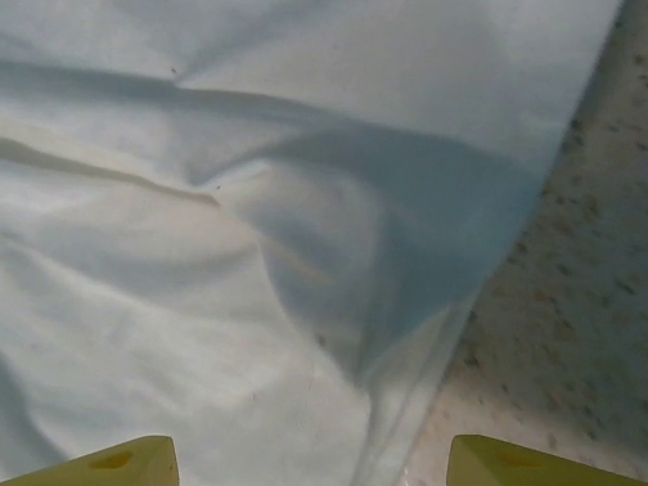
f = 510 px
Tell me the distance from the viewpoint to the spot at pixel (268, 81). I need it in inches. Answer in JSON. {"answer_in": 5.9}
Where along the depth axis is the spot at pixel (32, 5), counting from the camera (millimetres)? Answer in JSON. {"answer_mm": 185}
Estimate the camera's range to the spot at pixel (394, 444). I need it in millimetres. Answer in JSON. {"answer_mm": 133}
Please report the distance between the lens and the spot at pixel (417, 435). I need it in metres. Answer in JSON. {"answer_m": 0.131}
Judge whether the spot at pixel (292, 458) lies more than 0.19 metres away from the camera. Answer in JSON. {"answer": false}
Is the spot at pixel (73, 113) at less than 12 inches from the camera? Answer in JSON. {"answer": true}
